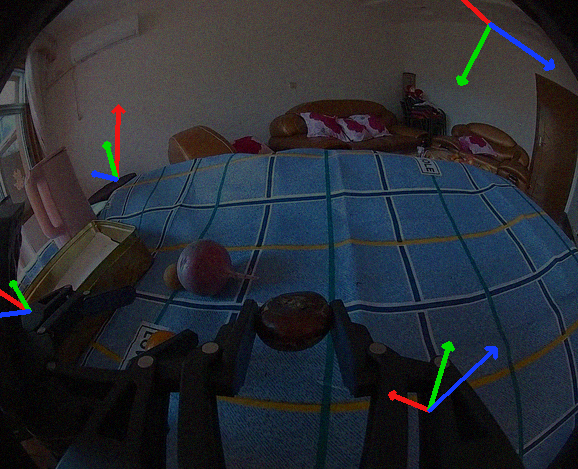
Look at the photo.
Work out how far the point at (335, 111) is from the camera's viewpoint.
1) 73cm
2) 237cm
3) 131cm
2
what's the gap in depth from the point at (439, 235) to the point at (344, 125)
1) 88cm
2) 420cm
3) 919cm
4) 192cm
4
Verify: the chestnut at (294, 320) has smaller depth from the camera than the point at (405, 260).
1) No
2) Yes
2
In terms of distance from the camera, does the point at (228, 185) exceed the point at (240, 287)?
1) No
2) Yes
2
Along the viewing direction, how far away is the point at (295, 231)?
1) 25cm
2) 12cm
1
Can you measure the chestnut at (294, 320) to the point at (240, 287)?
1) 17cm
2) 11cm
2
